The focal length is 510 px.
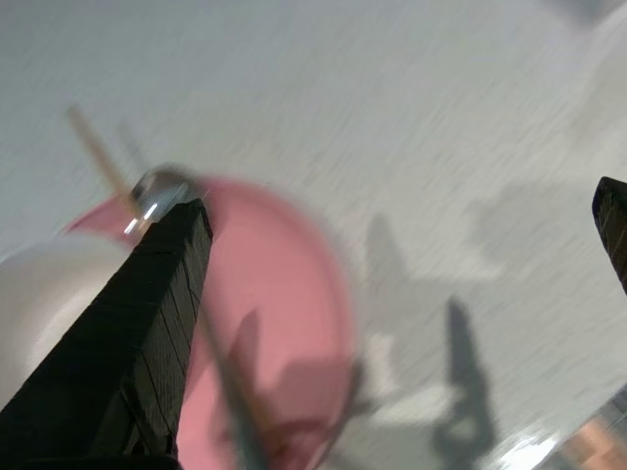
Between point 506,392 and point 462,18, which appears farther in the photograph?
point 462,18

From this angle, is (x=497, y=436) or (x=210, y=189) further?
(x=210, y=189)

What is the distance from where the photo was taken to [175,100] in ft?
1.159

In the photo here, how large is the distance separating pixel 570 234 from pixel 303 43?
21.2 centimetres

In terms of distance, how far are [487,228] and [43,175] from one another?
0.291 metres

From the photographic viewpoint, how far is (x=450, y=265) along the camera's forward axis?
26.3cm

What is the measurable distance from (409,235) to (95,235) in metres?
0.178

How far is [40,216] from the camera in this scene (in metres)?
0.346

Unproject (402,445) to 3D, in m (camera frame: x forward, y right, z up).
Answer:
(0.239, 0.042, -0.101)

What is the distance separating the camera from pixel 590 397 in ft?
0.726

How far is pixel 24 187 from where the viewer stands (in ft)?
1.175

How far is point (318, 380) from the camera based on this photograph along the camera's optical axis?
10.24 inches

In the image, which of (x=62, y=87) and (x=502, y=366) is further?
(x=62, y=87)

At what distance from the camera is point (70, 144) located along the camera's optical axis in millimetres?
362

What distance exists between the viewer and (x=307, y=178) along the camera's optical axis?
30.6cm

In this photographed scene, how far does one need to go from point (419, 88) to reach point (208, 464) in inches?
9.52

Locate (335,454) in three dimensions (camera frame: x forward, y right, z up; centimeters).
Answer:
(24.9, 1.1, -10.7)

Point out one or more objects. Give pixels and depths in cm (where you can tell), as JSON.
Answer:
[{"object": "pink plate", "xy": [275, 290], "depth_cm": 28.6}, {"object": "metal spoon", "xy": [158, 189]}, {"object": "pale countertop", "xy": [462, 96], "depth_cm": 29.7}, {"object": "cream-white bowl", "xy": [19, 315]}]
